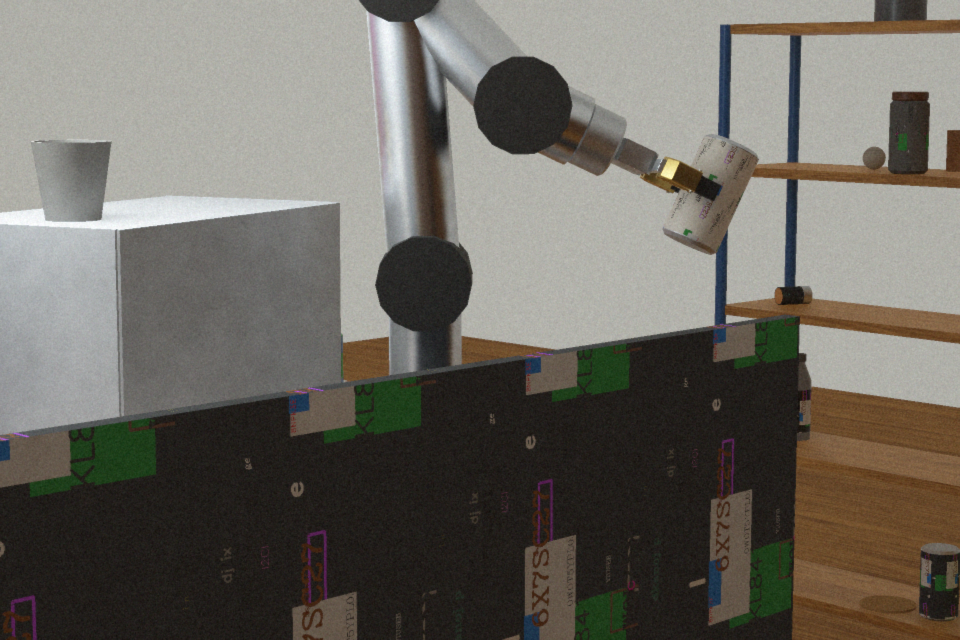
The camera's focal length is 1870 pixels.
> Does the camera see the cup at (x=72, y=178) at a greater distance than the spot at pixel (x=30, y=579)? Reply YES or NO.
YES
> farther from camera: the can at (x=703, y=213) than the spot at pixel (x=951, y=147)? Reply YES or NO.
NO
> 71 cm — is the spot at pixel (x=395, y=572) closer than that to the camera? Reply YES or NO.
NO
> How far into the scene is the spot at pixel (x=237, y=378), counting from the camera? Measure in cm. Tell me briefly.
203 cm or so.
> Give me the range from the camera to the spot at pixel (x=111, y=203). Measure in cm. Tell me briefly.
Depth: 219 cm.
> What depth does the camera see the spot at pixel (x=562, y=112) at? Measure in cm. Tell me briefly.
Roughly 200 cm.
> The spot at pixel (x=703, y=152) is how far from the camera? Measure in cm. Tell me briefly.
Approximately 207 cm.
